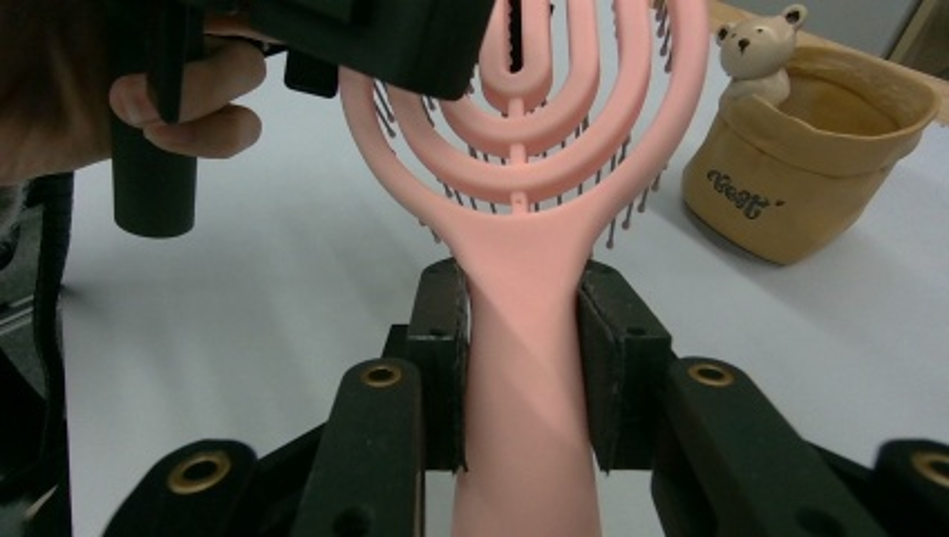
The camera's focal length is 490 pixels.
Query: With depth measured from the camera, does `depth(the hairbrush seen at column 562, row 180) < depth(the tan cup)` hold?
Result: yes
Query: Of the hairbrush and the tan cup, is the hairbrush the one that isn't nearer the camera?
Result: no
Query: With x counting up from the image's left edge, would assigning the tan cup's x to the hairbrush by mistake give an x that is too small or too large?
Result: too large
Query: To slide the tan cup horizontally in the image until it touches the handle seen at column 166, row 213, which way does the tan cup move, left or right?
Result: left
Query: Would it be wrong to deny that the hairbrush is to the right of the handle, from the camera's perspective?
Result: yes
